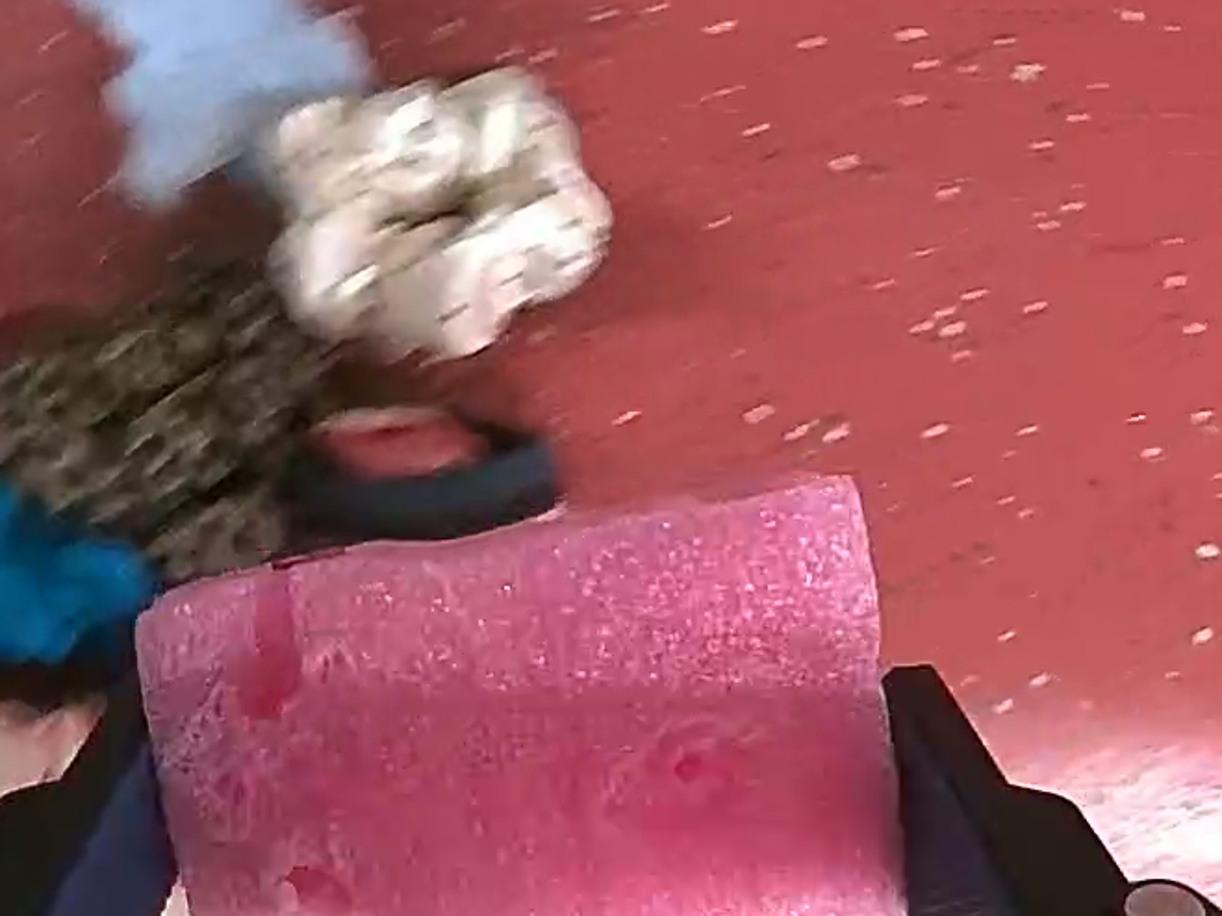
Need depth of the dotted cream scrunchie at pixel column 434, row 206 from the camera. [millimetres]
It's 275 millimetres away.
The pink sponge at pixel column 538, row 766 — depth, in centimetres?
Maybe 10.0 centimetres.
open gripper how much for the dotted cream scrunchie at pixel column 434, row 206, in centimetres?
Looks like 7.6 centimetres.
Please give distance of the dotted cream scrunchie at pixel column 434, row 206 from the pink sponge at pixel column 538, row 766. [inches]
Close to 7.6 inches.
